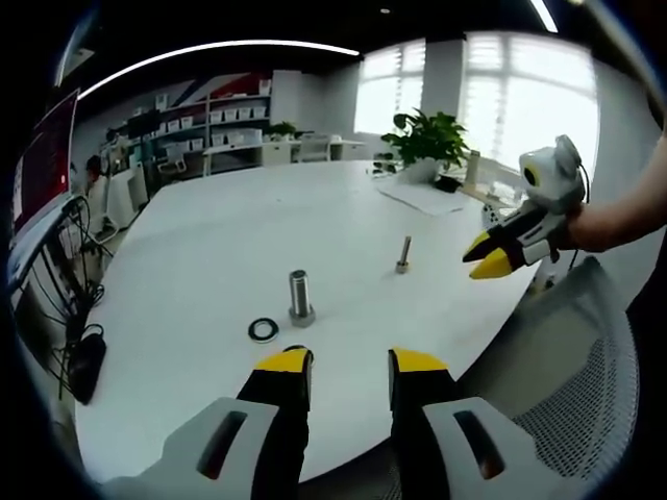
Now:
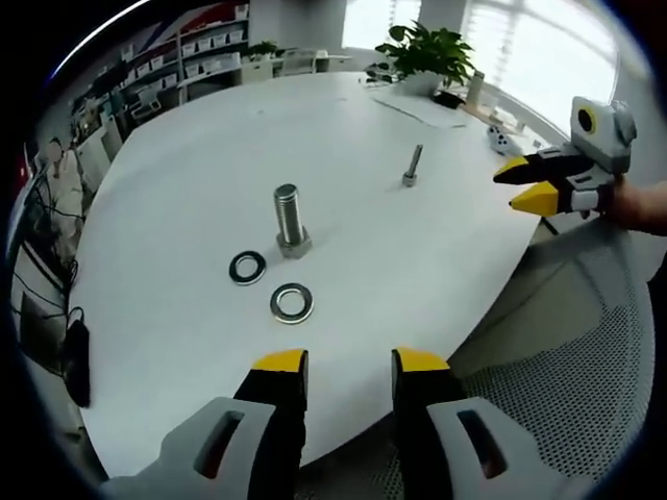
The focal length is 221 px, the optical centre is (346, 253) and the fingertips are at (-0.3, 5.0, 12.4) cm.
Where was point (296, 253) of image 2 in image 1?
[303, 323]
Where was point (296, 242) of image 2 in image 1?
[304, 314]
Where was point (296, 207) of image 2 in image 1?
[305, 288]
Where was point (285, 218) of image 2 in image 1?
[296, 295]
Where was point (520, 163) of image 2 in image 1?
[483, 238]
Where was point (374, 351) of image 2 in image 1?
[371, 399]
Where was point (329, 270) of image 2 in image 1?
[332, 339]
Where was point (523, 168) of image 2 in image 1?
[485, 242]
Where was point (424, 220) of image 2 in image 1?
[412, 300]
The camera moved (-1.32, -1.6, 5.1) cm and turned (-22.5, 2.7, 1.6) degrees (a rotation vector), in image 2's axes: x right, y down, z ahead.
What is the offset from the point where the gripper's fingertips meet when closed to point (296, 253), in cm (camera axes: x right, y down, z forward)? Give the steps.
Match in image 1: (303, 323)
Lens distortion: too large to triangulate
Estimated depth ~ 19.7 cm
Right of the camera = (x - centre x) * depth / focal length = (296 - 346) * 19.7 / 221 = -4.5 cm
Down from the camera = (y - centre y) * depth / focal length = (253 - 253) * 19.7 / 221 = 0.0 cm
From the fingertips = (right, down, depth) - fingertips = (-4.5, 0.0, 19.7) - (-0.3, 5.0, 12.4) = (-4.2, -5.0, 7.3) cm
Between the fingers? no
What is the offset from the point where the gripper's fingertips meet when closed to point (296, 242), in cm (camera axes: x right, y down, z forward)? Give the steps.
Match in image 1: (304, 314)
Lens distortion: too large to triangulate
Estimated depth ~ 19.1 cm
Right of the camera = (x - centre x) * depth / focal length = (296 - 346) * 19.1 / 221 = -4.3 cm
Down from the camera = (y - centre y) * depth / focal length = (242 - 253) * 19.1 / 221 = -1.0 cm
From the fingertips = (right, down, depth) - fingertips = (-4.3, -1.0, 19.1) - (-0.3, 5.0, 12.4) = (-4.0, -6.0, 6.7) cm
Between the fingers? no
